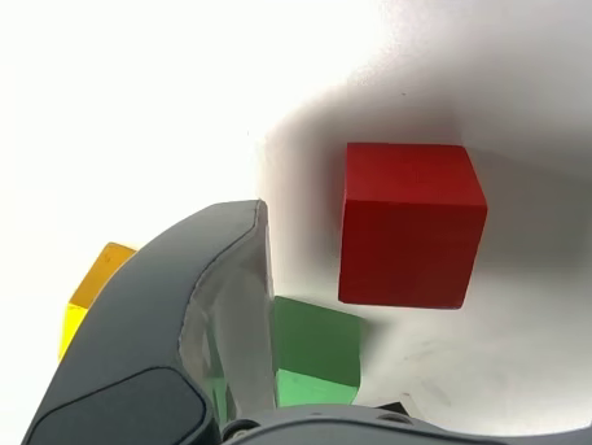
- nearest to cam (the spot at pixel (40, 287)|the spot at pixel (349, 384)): the spot at pixel (349, 384)
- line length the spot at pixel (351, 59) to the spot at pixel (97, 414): 13.4 cm
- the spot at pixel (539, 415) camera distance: 25.1 cm
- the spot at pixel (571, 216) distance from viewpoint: 19.0 cm
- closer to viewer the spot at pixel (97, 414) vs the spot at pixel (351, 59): the spot at pixel (97, 414)
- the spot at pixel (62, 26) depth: 16.7 cm
